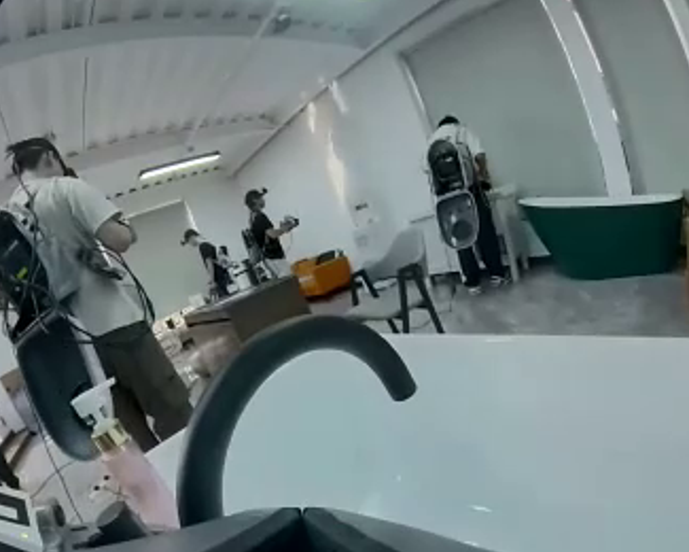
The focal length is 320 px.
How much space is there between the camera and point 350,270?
4.822 m

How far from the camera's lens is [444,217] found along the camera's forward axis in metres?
2.589

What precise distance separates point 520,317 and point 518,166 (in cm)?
172.3

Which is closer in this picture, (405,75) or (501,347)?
(501,347)

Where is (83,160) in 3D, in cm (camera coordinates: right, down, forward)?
(-284.1, -146.3, 296.5)

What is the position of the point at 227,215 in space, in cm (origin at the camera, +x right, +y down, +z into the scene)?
(-192.8, -106.8, 527.3)

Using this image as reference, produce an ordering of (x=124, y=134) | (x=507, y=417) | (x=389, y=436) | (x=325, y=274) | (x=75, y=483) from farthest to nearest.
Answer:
(x=325, y=274), (x=124, y=134), (x=75, y=483), (x=389, y=436), (x=507, y=417)

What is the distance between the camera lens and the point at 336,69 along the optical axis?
12.132 feet

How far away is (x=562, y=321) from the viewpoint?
70.86 inches

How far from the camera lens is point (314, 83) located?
13.014 ft

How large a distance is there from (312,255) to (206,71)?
10.128ft

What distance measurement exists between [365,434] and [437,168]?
2.264 meters

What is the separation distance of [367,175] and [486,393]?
3.741 m

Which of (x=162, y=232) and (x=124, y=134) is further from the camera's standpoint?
(x=162, y=232)

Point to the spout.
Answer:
[257, 383]

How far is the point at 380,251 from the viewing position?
13.478 feet

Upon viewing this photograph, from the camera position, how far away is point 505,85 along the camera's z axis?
285.2cm

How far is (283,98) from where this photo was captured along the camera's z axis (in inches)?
165.49
